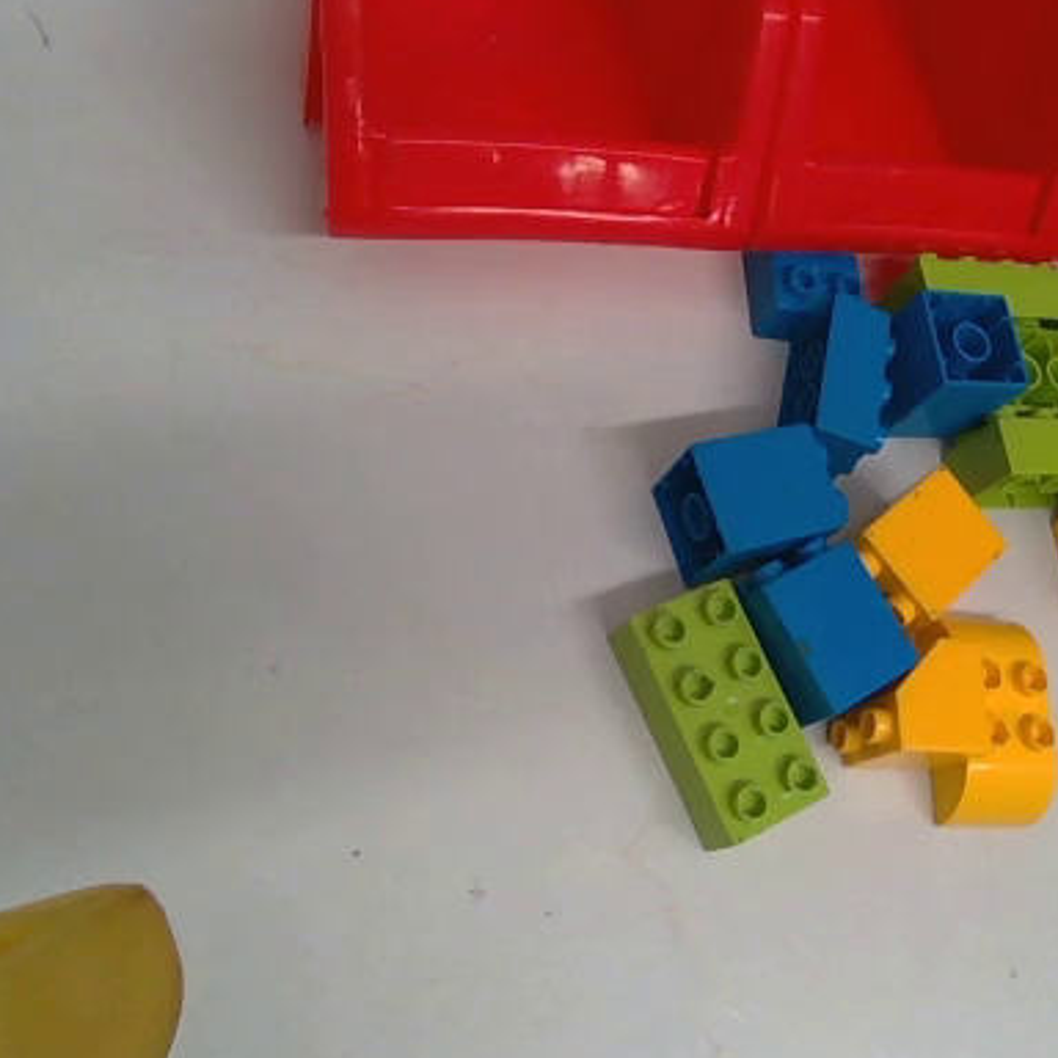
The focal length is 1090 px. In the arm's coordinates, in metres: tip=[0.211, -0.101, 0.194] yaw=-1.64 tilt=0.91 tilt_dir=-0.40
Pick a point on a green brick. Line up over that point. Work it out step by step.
Green brick: at (745, 772)
Going straight down, the gripper lands at: (413, 974)
Gap right in the image ≈ 0.076 m
Gap up in the image ≈ 0.046 m
Image right, in the arm's axes = (cos(yaw), sin(yaw)) = (cos(-1.64), sin(-1.64)) = (-0.069, -0.998)
Image up, in the arm's axes = (-sin(yaw), cos(yaw)) = (0.998, -0.069)
Move = gap right × image right + gap up × image up = 0.076 × (-0.069, -0.998) + 0.046 × (0.998, -0.069) = (0.041, -0.079) m
Goal = tip + move = (0.211, -0.101) + (0.041, -0.079) = (0.252, -0.180) m
Distance to move = √(0.041² + (-0.079)²) = 0.089 m
Already lined up (within 0.02 m)? 0.089 ≥ 0.02, so no
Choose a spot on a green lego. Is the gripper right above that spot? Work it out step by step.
Green lego: at (1040, 290)
Going straight down, the gripper lands at: (413, 974)
Gap right in the image ≈ 0.181 m
Gap up in the image ≈ 0.209 m
Image right, in the arm's axes = (cos(yaw), sin(yaw)) = (cos(-1.64), sin(-1.64)) = (-0.069, -0.998)
Image up, in the arm's axes = (-sin(yaw), cos(yaw)) = (0.998, -0.069)
Move = gap right × image right + gap up × image up = 0.181 × (-0.069, -0.998) + 0.209 × (0.998, -0.069) = (0.196, -0.195) m
Goal = tip + move = (0.211, -0.101) + (0.196, -0.195) = (0.407, -0.296) m
Distance to move = √(0.196² + (-0.195)²) = 0.276 m
Lined up (within 0.02 m)? 0.276 ≥ 0.02, so no
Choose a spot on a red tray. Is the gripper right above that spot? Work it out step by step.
Red tray: at (998, 67)
Going straight down, the gripper lands at: (413, 974)
Gap right in the image ≈ 0.175 m
Gap up in the image ≈ 0.301 m
Image right, in the arm's axes = (cos(yaw), sin(yaw)) = (cos(-1.64), sin(-1.64)) = (-0.069, -0.998)
Image up, in the arm's axes = (-sin(yaw), cos(yaw)) = (0.998, -0.069)
Move = gap right × image right + gap up × image up = 0.175 × (-0.069, -0.998) + 0.301 × (0.998, -0.069) = (0.288, -0.195) m
Goal = tip + move = (0.211, -0.101) + (0.288, -0.195) = (0.499, -0.296) m
Distance to move = √(0.288² + (-0.195)²) = 0.348 m
Lined up (within 0.02 m)? 0.348 ≥ 0.02, so no
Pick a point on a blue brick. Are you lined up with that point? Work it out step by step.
Blue brick: at (745, 497)
Going straight down, the gripper lands at: (413, 974)
Gap right in the image ≈ 0.072 m
Gap up in the image ≈ 0.117 m
Image right, in the arm's axes = (cos(yaw), sin(yaw)) = (cos(-1.64), sin(-1.64)) = (-0.069, -0.998)
Image up, in the arm's axes = (-sin(yaw), cos(yaw)) = (0.998, -0.069)
Move = gap right × image right + gap up × image up = 0.072 × (-0.069, -0.998) + 0.117 × (0.998, -0.069) = (0.112, -0.080) m
Goal = tip + move = (0.211, -0.101) + (0.112, -0.080) = (0.323, -0.181) m
Distance to move = √(0.112² + (-0.080)²) = 0.138 m
Lined up (within 0.02 m)? 0.138 ≥ 0.02, so no
